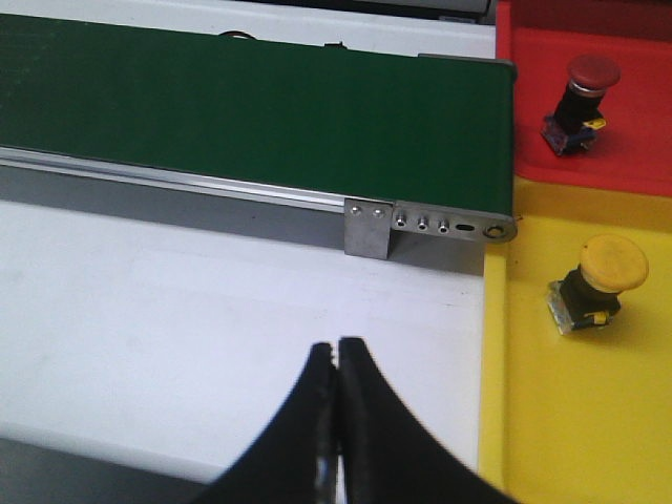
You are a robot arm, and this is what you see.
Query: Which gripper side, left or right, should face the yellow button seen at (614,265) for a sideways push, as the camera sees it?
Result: Right.
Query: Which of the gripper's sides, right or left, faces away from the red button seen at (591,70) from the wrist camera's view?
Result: Left.
